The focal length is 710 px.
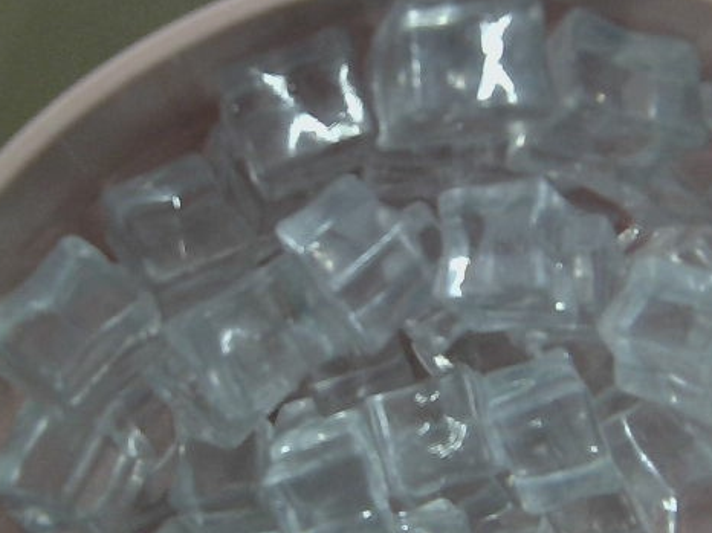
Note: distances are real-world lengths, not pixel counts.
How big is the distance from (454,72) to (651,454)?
97mm

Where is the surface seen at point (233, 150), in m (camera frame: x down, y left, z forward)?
(-0.020, 0.021, 0.120)

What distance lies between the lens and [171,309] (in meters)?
0.132

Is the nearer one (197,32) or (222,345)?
(197,32)

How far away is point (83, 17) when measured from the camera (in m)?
0.179

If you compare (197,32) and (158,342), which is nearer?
(197,32)

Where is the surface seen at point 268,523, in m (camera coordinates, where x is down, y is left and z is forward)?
(0.053, 0.018, 0.146)

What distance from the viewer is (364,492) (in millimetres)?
146

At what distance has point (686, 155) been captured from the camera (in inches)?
4.91

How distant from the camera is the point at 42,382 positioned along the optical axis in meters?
0.125

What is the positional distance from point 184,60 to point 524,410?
0.318 feet

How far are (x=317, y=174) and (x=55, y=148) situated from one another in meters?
0.046

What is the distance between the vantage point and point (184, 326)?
0.436 ft

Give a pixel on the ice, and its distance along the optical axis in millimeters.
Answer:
(436,284), 138 millimeters

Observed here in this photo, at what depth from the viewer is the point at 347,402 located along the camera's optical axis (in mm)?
145

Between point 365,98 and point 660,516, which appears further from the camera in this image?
point 660,516

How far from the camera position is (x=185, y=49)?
3.69 inches

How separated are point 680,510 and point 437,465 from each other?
2.30 inches
